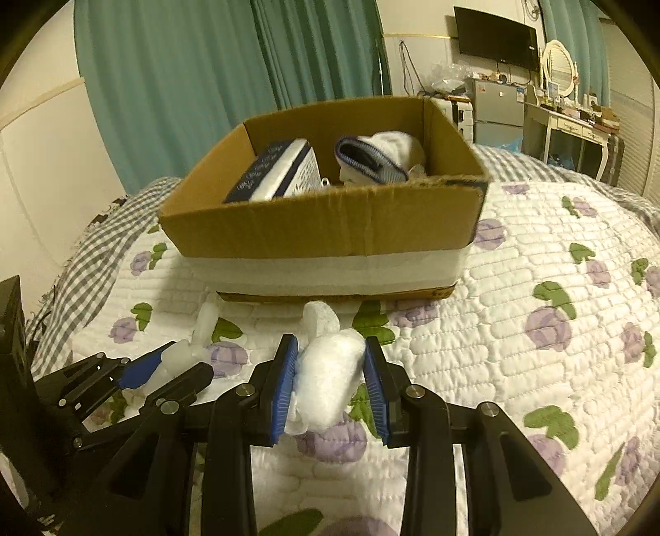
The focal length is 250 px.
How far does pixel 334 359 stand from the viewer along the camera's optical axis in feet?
0.35

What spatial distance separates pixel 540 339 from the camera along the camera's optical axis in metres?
0.14

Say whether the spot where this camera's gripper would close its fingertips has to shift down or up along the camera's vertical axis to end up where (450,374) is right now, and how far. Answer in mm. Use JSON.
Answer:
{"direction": "down", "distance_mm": 29}

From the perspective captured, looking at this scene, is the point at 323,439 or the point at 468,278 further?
the point at 468,278

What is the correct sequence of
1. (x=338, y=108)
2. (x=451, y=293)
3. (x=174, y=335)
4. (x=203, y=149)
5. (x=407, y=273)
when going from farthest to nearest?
(x=203, y=149) > (x=338, y=108) > (x=174, y=335) > (x=451, y=293) > (x=407, y=273)

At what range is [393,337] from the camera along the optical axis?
0.18 m

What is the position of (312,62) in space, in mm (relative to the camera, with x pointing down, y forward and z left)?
(-1647, 1445, 124)

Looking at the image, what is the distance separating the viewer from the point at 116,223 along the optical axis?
35.0 cm

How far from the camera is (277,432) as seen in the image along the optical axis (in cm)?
6.6

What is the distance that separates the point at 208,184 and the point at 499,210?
299 millimetres

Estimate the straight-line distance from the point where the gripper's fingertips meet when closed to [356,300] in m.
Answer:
0.08

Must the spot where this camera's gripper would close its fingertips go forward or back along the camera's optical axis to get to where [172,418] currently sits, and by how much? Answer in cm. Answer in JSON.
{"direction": "back", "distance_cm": 7.1}

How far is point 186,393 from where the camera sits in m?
0.12

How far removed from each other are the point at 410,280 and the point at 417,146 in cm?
14.7

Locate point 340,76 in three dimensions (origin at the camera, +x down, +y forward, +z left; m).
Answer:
(-1.516, 1.495, -0.091)

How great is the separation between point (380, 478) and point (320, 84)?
7.139 ft

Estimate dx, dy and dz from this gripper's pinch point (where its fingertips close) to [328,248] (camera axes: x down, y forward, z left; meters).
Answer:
(-0.053, 0.017, 0.001)

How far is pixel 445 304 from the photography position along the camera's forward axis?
18.6cm

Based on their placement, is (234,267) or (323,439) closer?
(323,439)

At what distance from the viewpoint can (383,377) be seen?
0.275 feet

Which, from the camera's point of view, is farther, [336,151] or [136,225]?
[136,225]

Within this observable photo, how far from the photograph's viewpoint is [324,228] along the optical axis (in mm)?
135

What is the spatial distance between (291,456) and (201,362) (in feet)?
0.28

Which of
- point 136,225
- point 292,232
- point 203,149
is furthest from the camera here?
point 203,149

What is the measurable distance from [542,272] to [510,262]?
3.4 cm

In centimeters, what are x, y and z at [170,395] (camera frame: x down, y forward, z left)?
(6.8, 11.4, 9.1)

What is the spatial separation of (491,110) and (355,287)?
1744 millimetres
